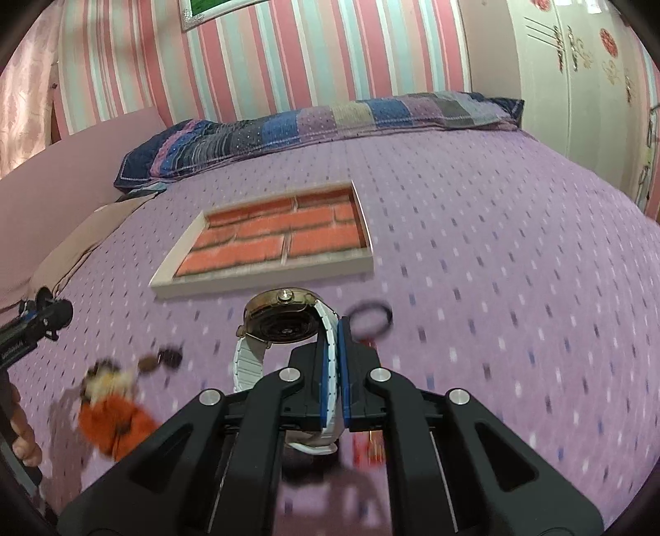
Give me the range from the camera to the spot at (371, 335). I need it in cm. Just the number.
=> 23.7
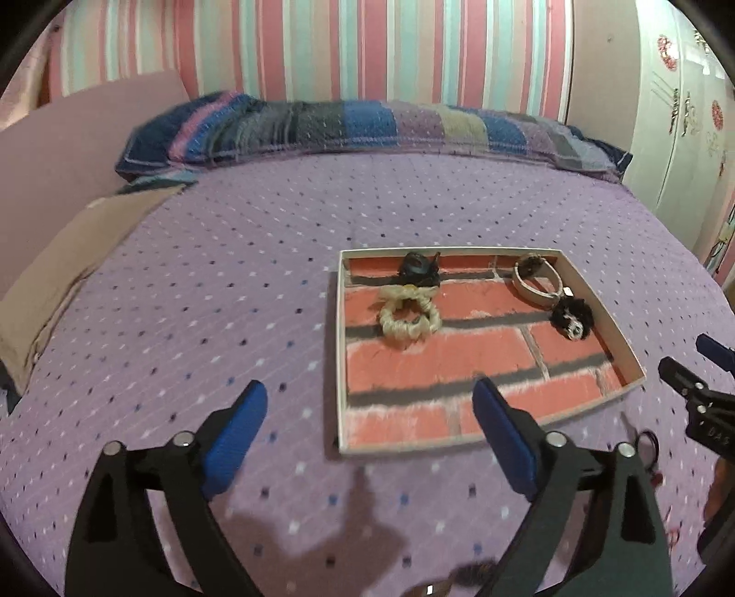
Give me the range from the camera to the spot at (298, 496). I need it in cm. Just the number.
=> 17.4
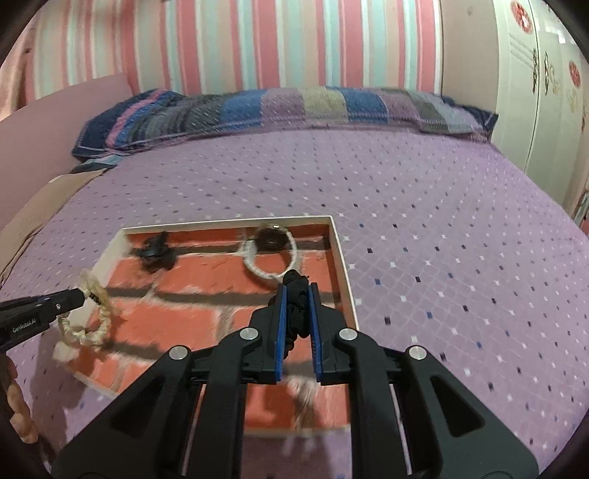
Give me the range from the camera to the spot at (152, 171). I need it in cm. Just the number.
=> 58.1
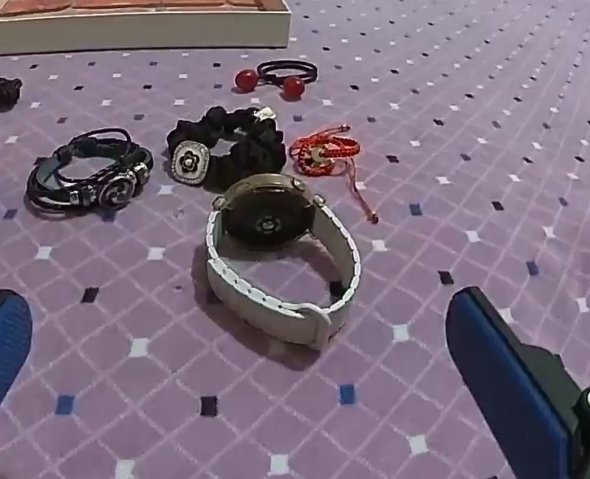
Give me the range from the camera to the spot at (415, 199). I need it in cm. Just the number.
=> 27.7
